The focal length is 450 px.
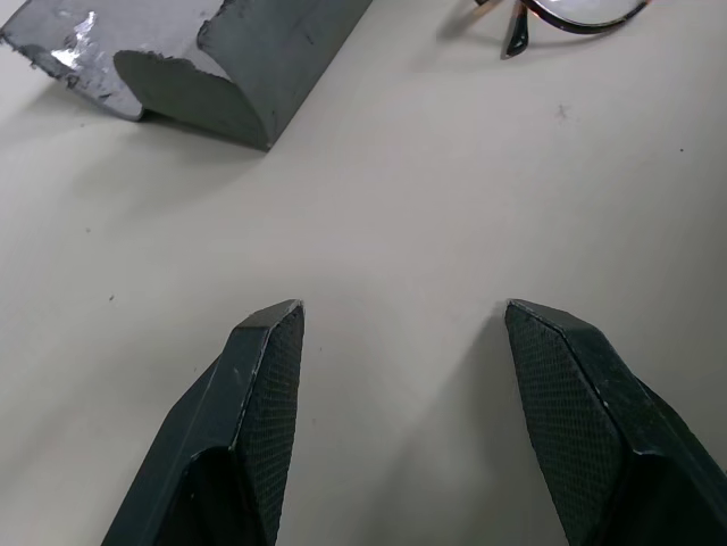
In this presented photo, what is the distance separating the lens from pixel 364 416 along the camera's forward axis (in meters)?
0.099

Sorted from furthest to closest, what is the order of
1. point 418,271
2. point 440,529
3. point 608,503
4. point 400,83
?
point 400,83
point 418,271
point 440,529
point 608,503

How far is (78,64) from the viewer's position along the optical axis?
0.172m

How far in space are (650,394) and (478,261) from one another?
52mm

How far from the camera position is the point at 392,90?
0.148 metres

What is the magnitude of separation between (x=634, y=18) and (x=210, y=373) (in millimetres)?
155

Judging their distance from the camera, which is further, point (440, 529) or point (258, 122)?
point (258, 122)

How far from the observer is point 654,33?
0.130 metres

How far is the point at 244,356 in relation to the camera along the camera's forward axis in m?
0.073

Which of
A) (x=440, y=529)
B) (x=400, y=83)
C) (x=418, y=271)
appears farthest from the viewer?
(x=400, y=83)

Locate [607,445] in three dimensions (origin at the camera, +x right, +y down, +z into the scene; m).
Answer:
(0.034, 0.024, 0.062)

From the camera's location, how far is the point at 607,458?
0.204 ft

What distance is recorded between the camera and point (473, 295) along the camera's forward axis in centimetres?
10.7

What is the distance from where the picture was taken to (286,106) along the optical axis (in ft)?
0.484

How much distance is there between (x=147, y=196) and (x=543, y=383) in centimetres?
13.7

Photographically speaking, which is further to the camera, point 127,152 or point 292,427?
point 127,152

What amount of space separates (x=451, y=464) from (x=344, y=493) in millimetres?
23

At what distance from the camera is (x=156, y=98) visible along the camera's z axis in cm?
15.4

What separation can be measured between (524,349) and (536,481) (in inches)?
1.03

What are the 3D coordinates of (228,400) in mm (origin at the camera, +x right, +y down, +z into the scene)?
(-19, 18, 65)

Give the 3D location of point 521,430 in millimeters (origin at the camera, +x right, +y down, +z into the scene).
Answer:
(32, 31, 90)

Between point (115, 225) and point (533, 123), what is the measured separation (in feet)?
0.447

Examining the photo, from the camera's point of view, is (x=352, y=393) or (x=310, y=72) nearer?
(x=352, y=393)
